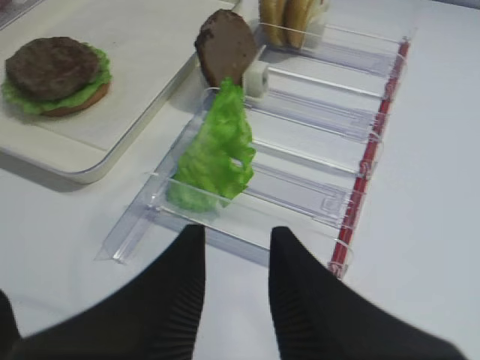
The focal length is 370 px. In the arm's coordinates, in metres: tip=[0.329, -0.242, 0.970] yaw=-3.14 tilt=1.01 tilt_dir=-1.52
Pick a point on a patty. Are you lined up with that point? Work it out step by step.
Patty: pixel (49, 69)
Spot straight below the gripper: (258, 347)
Error right in the picture ≈ -0.211 m
Error up in the picture ≈ 0.259 m
Picture right, in the arm's axes = (cos(yaw), sin(yaw)) = (cos(-3.14), sin(-3.14)) = (-1.000, -0.002)
Picture up, in the arm's axes = (-sin(yaw), cos(yaw)) = (0.002, -1.000)
Move = error right × picture right + error up × picture up = -0.211 × (-1.000, -0.002) + 0.259 × (0.002, -1.000) = (0.212, -0.259) m
Goal = tip + move = (0.329, -0.242) + (0.212, -0.259) = (0.541, -0.501) m
Distance to move = √(0.212² + (-0.259)²) = 0.335 m
Lined up (within 0.02 m)? 0.335 ≥ 0.02, so no
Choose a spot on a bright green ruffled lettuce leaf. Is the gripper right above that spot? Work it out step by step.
Bright green ruffled lettuce leaf: pixel (215, 163)
Spot straight below the gripper: (258, 347)
Error right in the picture ≈ -0.030 m
Error up in the picture ≈ 0.126 m
Picture right, in the arm's axes = (cos(yaw), sin(yaw)) = (cos(-3.14), sin(-3.14)) = (-1.000, -0.002)
Picture up, in the arm's axes = (-sin(yaw), cos(yaw)) = (0.002, -1.000)
Move = error right × picture right + error up × picture up = -0.030 × (-1.000, -0.002) + 0.126 × (0.002, -1.000) = (0.030, -0.126) m
Goal = tip + move = (0.329, -0.242) + (0.030, -0.126) = (0.359, -0.368) m
Distance to move = √(0.030² + (-0.126)²) = 0.130 m
Lined up (within 0.02 m)? 0.130 ≥ 0.02, so no
